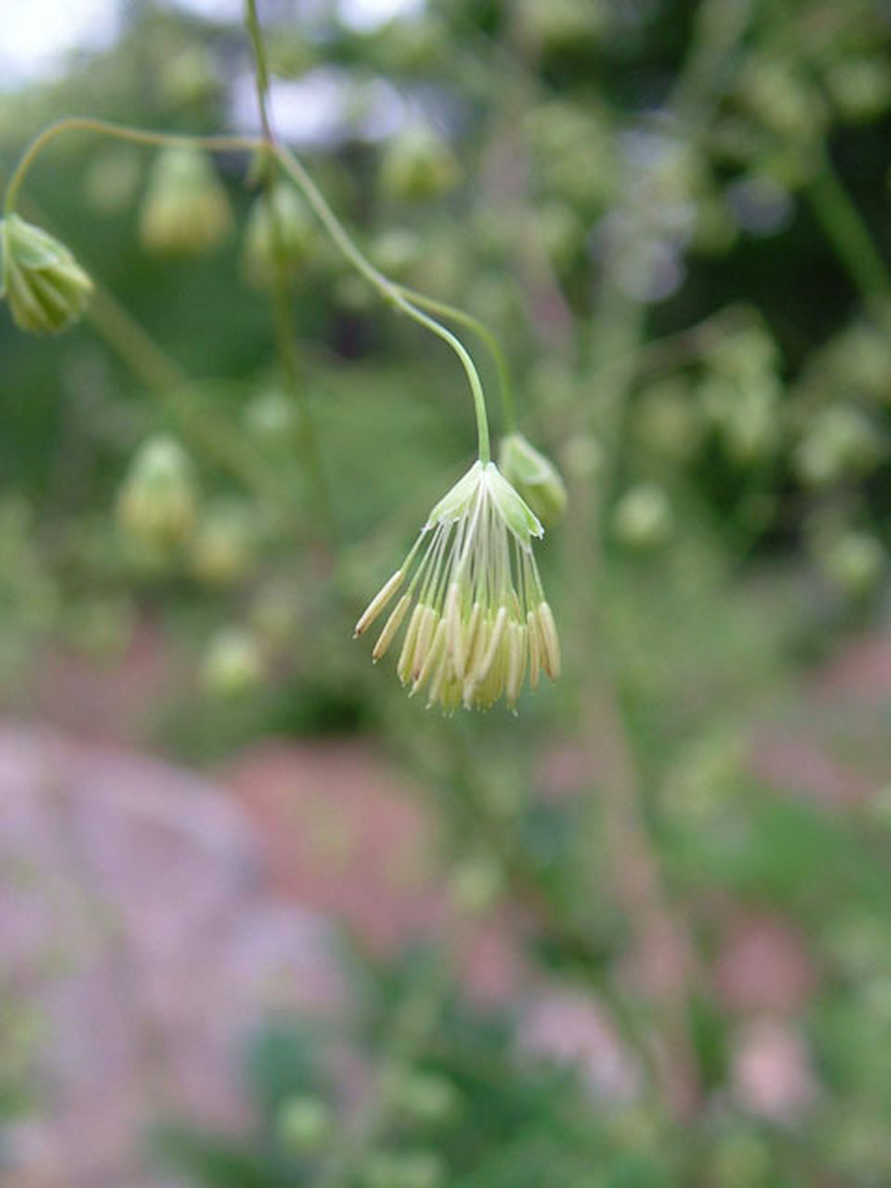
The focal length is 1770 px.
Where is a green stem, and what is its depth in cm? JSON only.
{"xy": [387, 286], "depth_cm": 7.9}
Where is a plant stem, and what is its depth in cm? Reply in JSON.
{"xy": [483, 340], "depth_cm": 8.6}
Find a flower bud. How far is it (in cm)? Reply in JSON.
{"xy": [158, 494], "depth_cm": 10.7}
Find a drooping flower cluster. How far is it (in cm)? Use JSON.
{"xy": [470, 600], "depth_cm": 7.6}
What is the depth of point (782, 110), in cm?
15.5
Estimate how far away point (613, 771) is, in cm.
15.4
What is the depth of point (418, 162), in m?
0.124
